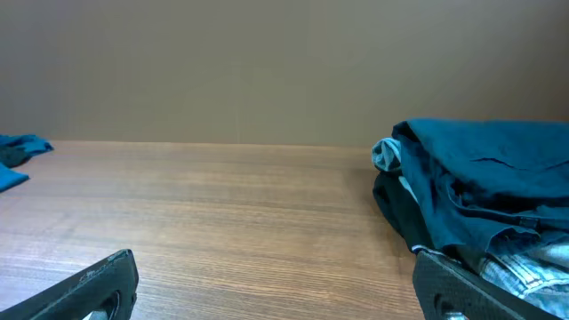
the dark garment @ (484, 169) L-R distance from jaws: Right by 213 mm.
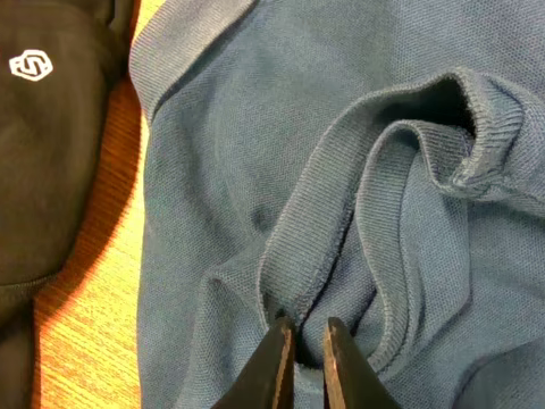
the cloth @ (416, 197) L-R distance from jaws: Right by 35 mm.
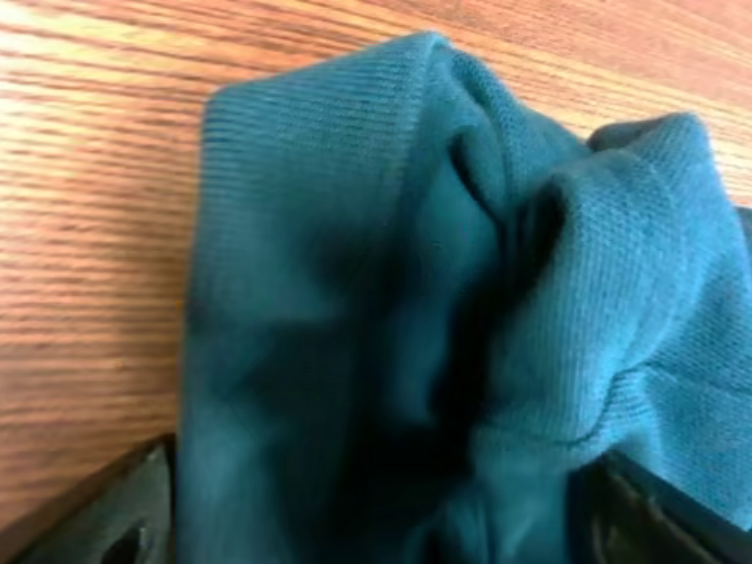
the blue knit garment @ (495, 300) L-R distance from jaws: Right by 22 mm.
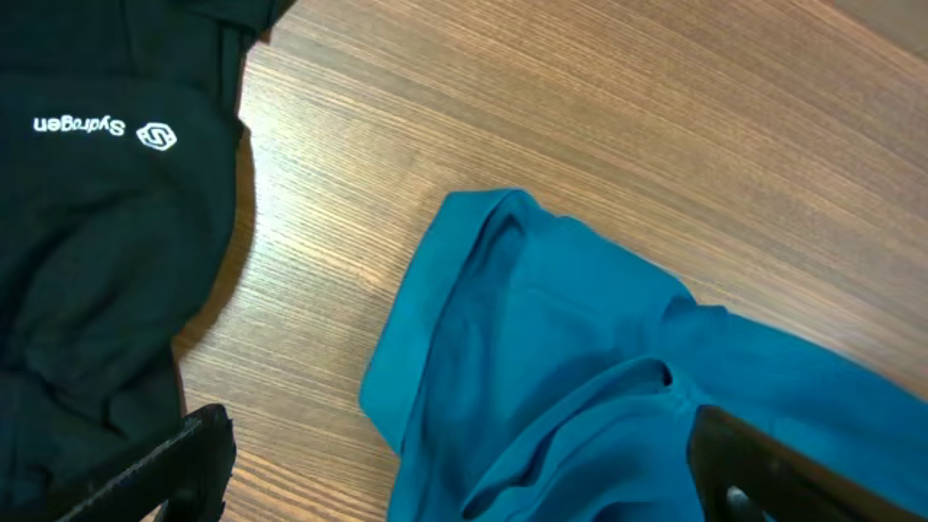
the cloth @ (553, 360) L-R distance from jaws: Right by 59 mm.
